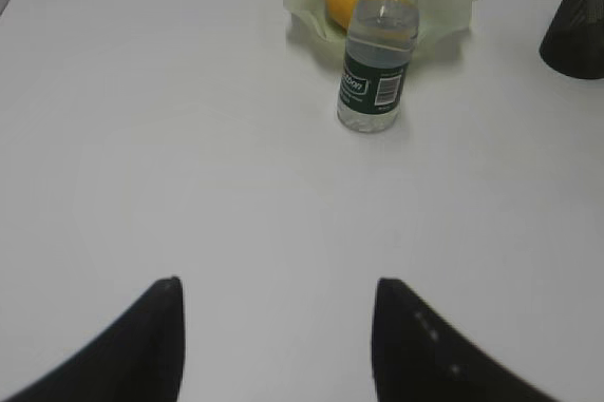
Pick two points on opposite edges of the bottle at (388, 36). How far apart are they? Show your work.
Physical span ~ 5.7 cm
Opposite edges: (348, 27), (415, 43)
Span in the image = sqrt((415 - 348)**2 + (43 - 27)**2) = 69 px
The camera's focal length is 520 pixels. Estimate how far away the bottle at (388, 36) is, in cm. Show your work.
Distance from the camera = focal length * physical span / span in the image = 520 * 5.7 / 69 = 43.0 cm
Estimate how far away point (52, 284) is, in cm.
38.6
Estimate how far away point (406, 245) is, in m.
0.412
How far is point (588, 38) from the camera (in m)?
0.532
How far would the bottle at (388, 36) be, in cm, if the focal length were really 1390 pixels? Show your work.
Distance from the camera = focal length * physical span / span in the image = 1390 * 5.7 / 69 = 114.8 cm
